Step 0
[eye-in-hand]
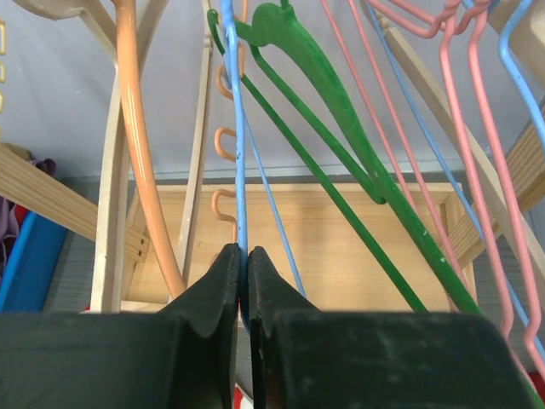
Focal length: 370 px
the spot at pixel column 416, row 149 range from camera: 653mm
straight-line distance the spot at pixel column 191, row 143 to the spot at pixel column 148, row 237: 197mm
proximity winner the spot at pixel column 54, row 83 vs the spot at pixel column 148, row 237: the spot at pixel column 54, row 83
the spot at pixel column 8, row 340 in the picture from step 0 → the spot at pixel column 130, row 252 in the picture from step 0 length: 658mm
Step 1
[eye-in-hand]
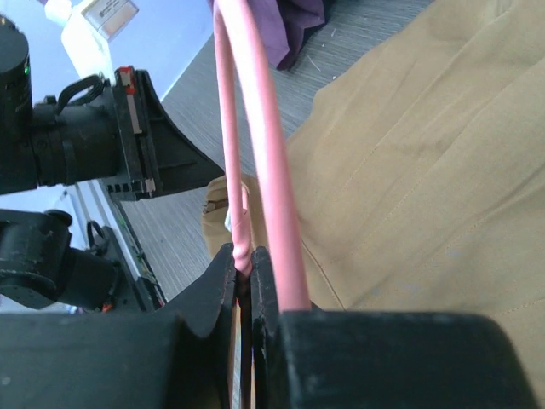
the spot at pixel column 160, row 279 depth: 399mm
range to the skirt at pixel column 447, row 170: 245mm
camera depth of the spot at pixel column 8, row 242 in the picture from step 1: 328mm
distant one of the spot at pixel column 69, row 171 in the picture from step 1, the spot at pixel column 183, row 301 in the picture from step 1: the spot at pixel column 69, row 171 in the picture from step 1
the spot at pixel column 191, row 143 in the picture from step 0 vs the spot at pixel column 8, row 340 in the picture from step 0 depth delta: 660mm
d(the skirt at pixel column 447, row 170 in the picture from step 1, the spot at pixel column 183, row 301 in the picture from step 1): 213mm
